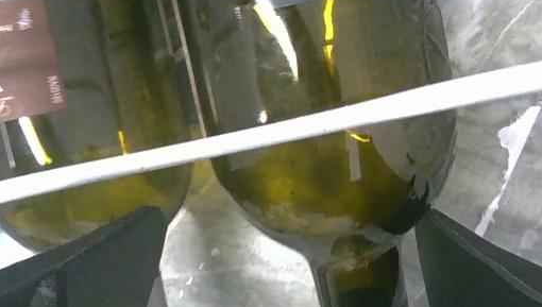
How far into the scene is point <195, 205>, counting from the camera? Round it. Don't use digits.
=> Twenty-one centimetres.
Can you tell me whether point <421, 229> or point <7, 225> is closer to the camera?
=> Point <421, 229>.
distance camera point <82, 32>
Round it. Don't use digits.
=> Fifteen centimetres.
